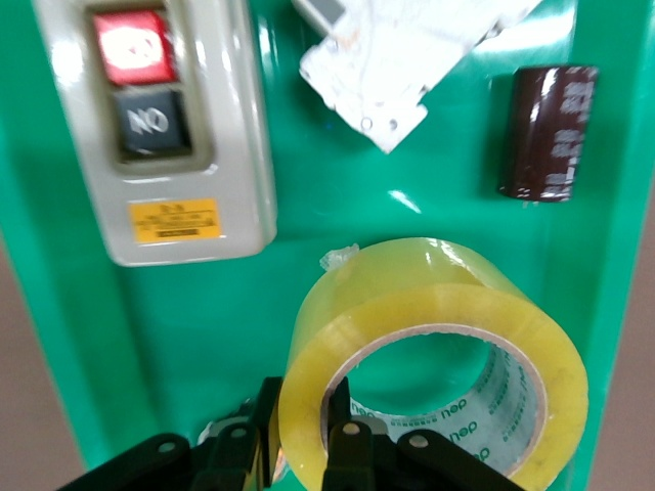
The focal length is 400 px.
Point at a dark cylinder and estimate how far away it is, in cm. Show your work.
Position in the image: (548, 133)
Opposite edges: (539, 201), (557, 66)
Size in the image = sqrt((557 - 539)^2 + (201 - 66)^2) = 136 px
Real size ≈ 5.0 cm
Depth = focal length * real size / size in the image = 400 * 5.0 / 136 = 14.7 cm
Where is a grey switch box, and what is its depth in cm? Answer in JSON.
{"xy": [164, 133], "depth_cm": 12.4}
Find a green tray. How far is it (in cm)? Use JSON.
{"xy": [205, 327], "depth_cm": 20.7}
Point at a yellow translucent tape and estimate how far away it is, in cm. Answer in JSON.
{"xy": [409, 297], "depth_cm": 12.4}
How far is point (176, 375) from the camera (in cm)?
21.7
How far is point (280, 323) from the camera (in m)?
0.207
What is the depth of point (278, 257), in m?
0.194
